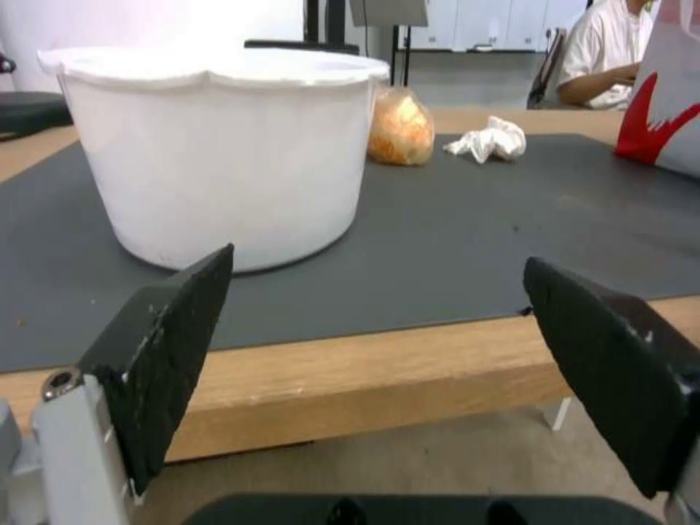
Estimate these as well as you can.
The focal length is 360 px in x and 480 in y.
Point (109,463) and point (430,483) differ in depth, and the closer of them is point (109,463).
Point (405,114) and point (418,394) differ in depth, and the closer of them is point (418,394).
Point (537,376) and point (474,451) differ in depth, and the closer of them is point (537,376).
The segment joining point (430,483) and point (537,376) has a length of 0.954 meters.
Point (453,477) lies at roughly 1.034 meters from the camera.
